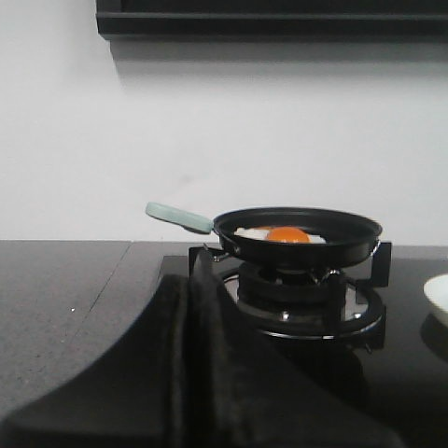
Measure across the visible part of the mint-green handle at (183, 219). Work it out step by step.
True size ≈ 6.3 cm
Edges: (147, 207), (212, 229)
Size in the image = √((212 − 147)² + (229 − 207)²) = 69 px
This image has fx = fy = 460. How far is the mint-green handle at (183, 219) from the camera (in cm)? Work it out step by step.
Depth = focal length × true size ÷ size in the image = 460 × 6.3 ÷ 69 = 42.0 cm
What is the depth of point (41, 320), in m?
0.444
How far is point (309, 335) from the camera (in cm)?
39.4
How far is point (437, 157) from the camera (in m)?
0.723
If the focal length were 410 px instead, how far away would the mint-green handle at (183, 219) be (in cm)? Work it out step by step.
Depth = focal length × true size ÷ size in the image = 410 × 6.3 ÷ 69 = 37.4 cm
